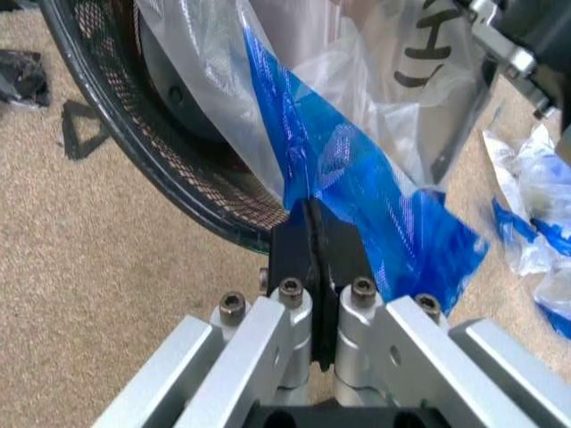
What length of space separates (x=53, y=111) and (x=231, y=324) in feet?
1.478

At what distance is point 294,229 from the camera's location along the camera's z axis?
11.7 centimetres

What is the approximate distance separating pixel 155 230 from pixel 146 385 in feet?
1.213

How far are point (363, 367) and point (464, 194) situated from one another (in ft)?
2.146

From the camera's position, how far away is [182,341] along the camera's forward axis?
75mm

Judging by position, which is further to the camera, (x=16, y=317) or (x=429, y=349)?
(x=16, y=317)

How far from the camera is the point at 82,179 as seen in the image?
390mm

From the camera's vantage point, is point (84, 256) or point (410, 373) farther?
point (84, 256)

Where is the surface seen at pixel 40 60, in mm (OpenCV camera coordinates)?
(-341, -165, 401)

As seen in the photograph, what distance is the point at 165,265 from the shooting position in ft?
1.291

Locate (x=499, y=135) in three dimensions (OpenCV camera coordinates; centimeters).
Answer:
(53.5, -15.4, 71.7)

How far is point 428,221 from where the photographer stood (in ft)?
0.430

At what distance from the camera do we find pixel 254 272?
1.413ft

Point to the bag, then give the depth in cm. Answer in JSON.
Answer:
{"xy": [357, 179], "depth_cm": 13.6}

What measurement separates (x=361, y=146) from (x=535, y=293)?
70.3cm

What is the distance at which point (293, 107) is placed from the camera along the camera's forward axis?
133 mm

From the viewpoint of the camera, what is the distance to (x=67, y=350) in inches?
13.16

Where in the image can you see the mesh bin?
(170,160)

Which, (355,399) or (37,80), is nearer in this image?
(355,399)
